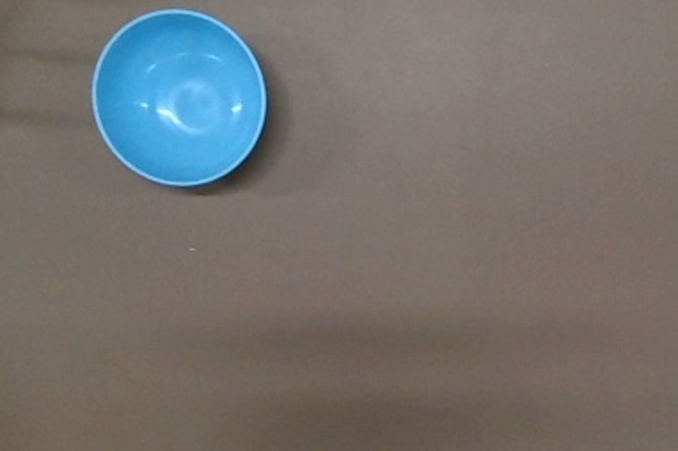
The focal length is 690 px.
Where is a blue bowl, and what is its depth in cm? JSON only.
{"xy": [176, 80], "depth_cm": 56.3}
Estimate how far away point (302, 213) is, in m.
0.599
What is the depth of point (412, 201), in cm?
60.0
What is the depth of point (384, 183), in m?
0.597
